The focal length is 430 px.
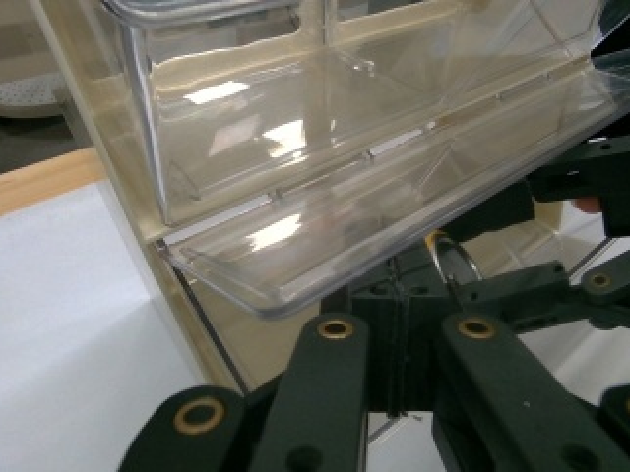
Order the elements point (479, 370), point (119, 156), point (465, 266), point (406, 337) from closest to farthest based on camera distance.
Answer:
point (479, 370) → point (406, 337) → point (119, 156) → point (465, 266)

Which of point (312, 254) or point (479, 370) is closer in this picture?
point (479, 370)

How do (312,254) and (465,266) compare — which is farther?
(465,266)

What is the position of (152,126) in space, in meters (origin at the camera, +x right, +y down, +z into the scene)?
(-0.034, -0.023, 0.091)

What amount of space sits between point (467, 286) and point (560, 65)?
159mm

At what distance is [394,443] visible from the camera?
212 mm

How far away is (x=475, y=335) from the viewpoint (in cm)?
6.9

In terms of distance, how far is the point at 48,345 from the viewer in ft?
0.847

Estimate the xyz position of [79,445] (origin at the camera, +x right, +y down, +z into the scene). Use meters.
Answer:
(-0.117, 0.104, 0.217)

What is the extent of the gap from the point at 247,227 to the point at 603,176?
0.446ft

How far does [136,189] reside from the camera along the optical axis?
0.443 feet

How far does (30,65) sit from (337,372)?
154.2 centimetres

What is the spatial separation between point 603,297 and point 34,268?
1.086 feet

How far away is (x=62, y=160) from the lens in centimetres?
42.8

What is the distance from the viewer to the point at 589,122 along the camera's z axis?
15.5 cm

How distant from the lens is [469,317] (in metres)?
0.073

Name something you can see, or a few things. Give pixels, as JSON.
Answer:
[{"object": "badge", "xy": [445, 258]}]

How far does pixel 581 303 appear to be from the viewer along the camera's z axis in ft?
0.382
